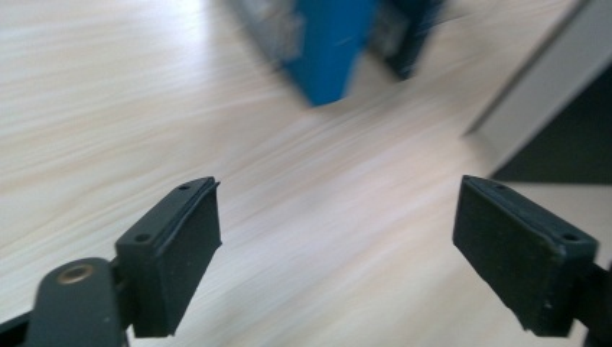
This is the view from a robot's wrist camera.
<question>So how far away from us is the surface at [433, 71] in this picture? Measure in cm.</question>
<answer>27 cm</answer>
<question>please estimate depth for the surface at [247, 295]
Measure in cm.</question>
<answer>15 cm</answer>
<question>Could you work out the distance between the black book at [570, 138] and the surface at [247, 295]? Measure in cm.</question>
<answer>21 cm</answer>
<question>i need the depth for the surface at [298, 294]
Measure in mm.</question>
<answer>151 mm</answer>
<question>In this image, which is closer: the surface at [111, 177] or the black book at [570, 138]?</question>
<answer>the surface at [111, 177]</answer>
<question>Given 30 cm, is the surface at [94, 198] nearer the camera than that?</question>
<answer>yes</answer>
